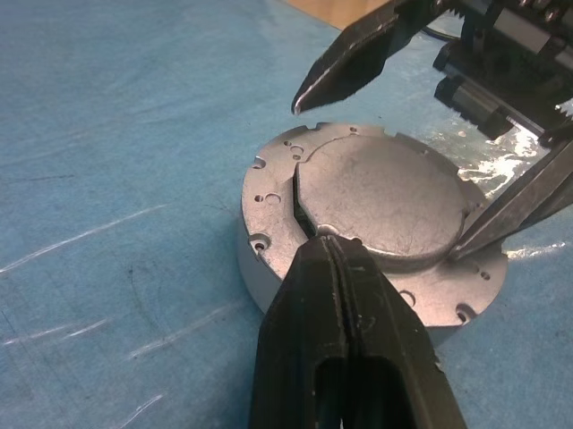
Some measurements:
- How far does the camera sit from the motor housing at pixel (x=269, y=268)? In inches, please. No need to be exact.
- 4 inches
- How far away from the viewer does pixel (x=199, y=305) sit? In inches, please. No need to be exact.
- 5 inches
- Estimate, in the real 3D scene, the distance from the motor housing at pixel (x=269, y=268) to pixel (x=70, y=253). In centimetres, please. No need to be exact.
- 8 centimetres
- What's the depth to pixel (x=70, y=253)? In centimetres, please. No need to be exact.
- 13 centimetres
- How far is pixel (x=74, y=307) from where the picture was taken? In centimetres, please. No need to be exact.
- 12 centimetres
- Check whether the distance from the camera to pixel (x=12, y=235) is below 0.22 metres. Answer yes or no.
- Yes
